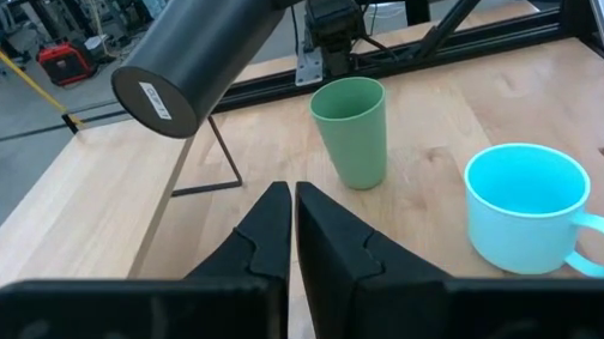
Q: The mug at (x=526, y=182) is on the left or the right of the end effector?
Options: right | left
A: right
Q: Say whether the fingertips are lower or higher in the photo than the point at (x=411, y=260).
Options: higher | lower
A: higher
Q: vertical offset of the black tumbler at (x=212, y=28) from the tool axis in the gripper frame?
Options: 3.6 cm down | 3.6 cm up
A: 3.6 cm up
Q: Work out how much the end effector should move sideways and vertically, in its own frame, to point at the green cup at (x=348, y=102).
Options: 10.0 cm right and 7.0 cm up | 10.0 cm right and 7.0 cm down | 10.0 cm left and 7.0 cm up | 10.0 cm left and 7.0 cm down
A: 10.0 cm right and 7.0 cm down
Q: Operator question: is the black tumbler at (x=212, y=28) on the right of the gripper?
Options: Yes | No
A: No
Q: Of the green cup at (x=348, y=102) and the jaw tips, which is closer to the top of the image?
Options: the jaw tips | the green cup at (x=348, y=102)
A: the green cup at (x=348, y=102)
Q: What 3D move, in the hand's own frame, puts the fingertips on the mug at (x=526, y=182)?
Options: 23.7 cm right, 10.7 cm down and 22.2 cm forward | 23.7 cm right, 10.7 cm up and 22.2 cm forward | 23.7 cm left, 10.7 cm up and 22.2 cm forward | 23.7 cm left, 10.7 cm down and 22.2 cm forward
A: 23.7 cm right, 10.7 cm down and 22.2 cm forward
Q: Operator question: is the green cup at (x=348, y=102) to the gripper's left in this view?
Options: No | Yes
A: No
